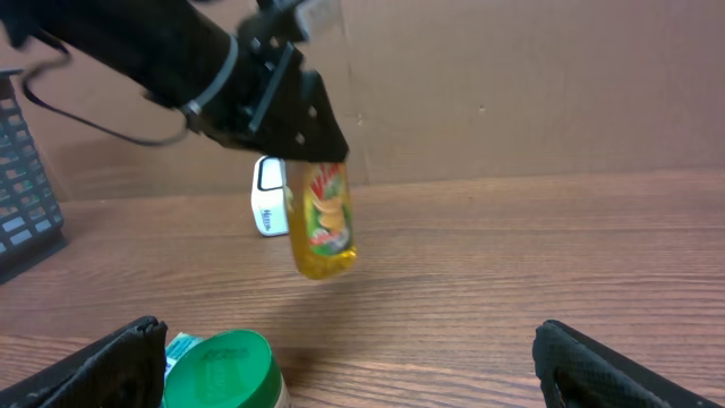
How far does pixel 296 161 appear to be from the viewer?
0.250 metres

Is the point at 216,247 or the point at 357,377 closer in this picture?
the point at 357,377

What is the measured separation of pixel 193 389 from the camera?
21.0cm

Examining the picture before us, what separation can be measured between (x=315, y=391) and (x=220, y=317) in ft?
0.500

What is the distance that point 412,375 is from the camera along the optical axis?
29.0 cm

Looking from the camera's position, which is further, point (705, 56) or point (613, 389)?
point (705, 56)

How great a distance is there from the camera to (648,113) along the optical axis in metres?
0.499

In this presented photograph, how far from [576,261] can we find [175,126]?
69.5cm

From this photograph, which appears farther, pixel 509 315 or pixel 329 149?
pixel 509 315

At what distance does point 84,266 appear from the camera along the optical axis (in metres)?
0.544

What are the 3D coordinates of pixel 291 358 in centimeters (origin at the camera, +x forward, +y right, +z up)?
(32.5, -6.0, -13.9)

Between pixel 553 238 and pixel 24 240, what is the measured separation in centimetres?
74.3

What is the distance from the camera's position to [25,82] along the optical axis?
74.1 cm

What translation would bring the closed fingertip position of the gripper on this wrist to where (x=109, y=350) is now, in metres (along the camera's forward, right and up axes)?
(-0.022, -0.050, 0.005)

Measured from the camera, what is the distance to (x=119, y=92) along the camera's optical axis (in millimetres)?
699

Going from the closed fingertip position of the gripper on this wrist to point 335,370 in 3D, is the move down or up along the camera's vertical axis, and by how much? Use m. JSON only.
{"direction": "down", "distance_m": 0.106}

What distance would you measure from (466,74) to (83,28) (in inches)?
18.60

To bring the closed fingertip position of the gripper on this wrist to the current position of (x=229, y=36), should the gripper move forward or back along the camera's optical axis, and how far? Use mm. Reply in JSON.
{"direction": "forward", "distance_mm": 126}

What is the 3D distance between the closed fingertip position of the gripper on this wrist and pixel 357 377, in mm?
229

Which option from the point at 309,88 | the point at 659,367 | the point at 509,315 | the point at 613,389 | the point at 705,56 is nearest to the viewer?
the point at 613,389

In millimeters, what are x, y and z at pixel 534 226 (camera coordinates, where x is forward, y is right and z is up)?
(452, 216, -29)

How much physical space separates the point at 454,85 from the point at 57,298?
2.034 ft

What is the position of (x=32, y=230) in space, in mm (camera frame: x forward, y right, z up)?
(561, -504, -43)

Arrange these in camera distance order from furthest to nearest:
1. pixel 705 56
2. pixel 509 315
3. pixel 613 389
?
pixel 705 56
pixel 509 315
pixel 613 389

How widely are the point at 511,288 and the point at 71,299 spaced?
533 mm

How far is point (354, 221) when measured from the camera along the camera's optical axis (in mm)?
537

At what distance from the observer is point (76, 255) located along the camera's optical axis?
0.584 metres
